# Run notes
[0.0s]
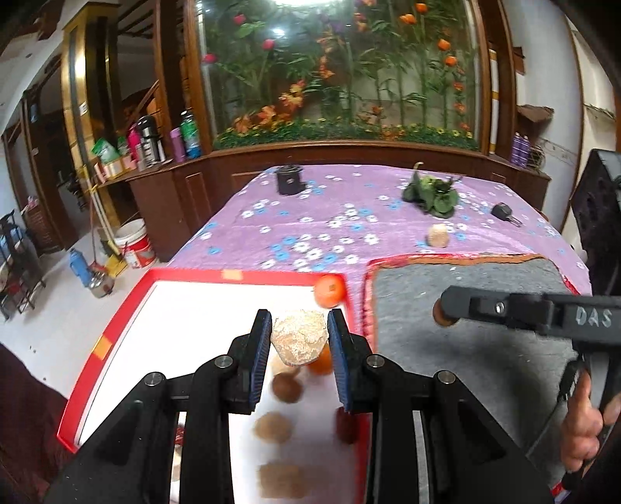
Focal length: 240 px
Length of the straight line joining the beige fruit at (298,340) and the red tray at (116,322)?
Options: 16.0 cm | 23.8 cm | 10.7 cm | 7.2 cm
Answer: 23.8 cm
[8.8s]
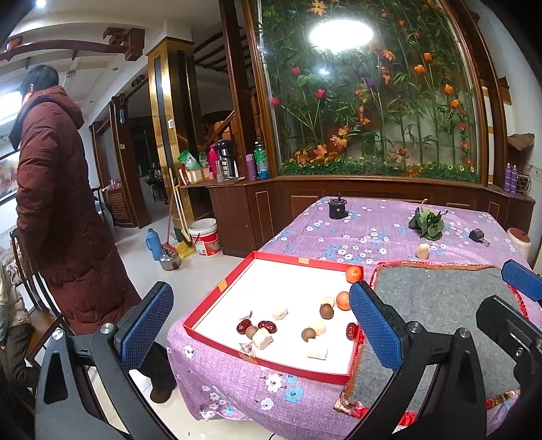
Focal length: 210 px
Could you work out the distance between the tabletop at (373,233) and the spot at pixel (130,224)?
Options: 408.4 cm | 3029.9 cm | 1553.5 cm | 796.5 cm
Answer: 408.4 cm
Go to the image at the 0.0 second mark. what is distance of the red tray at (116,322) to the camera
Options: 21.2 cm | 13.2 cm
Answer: 21.2 cm
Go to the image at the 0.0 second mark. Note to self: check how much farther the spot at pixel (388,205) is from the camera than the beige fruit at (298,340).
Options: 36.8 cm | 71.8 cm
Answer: 36.8 cm
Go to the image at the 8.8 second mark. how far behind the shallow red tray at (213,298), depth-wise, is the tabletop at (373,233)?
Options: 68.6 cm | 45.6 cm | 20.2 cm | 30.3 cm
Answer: 20.2 cm
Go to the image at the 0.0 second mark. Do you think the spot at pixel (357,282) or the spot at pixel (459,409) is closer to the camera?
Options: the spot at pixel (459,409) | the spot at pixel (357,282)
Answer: the spot at pixel (459,409)
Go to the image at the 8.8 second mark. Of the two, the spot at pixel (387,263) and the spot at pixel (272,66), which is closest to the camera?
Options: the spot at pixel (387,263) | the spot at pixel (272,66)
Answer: the spot at pixel (387,263)
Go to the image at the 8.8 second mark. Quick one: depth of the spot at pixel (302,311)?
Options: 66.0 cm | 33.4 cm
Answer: 33.4 cm
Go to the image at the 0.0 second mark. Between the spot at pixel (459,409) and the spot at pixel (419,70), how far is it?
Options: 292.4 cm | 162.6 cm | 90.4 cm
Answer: 162.6 cm
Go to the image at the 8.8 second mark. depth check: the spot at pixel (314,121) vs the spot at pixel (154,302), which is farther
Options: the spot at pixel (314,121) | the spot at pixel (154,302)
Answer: the spot at pixel (314,121)
